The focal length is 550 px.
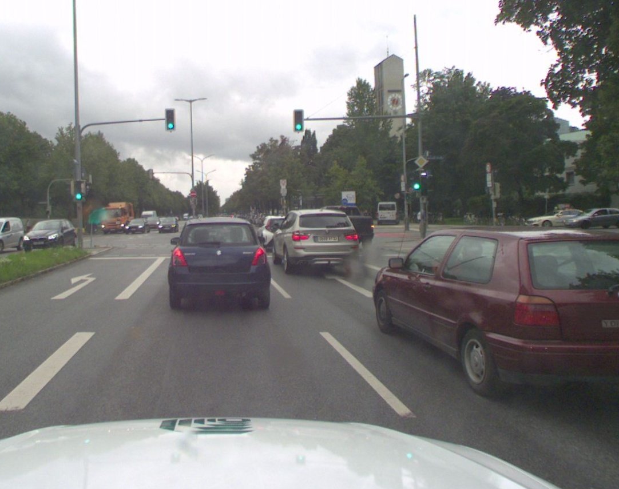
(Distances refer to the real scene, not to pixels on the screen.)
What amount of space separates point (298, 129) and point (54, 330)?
61.3 feet

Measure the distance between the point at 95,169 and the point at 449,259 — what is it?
2441 inches

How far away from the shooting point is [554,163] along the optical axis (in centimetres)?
5691

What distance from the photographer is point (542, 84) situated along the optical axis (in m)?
16.0

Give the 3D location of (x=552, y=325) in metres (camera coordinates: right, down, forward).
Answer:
(1.65, 0.55, 4.44)

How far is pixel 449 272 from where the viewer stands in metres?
5.77

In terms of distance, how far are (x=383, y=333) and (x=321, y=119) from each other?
60.8 ft

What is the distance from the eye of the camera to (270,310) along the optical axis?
29.5ft

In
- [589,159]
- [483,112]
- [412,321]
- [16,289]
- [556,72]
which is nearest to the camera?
[412,321]

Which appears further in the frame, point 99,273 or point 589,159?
point 589,159

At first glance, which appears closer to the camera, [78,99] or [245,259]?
[245,259]

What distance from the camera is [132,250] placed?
918 inches

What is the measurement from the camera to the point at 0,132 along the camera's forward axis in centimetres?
5748

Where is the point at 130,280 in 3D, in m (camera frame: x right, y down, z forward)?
(-4.36, 0.88, 12.81)

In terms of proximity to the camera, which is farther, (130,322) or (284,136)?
(284,136)

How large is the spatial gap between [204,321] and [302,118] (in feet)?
57.6

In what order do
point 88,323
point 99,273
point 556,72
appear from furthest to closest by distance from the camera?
point 556,72
point 99,273
point 88,323

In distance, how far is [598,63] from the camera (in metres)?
15.4

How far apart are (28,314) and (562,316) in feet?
23.4

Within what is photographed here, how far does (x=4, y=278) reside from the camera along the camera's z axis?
11482 mm

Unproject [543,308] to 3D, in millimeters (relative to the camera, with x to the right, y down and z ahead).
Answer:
(1620, 443, 4495)

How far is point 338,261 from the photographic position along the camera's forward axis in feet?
45.4

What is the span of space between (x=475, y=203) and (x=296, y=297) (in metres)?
70.4
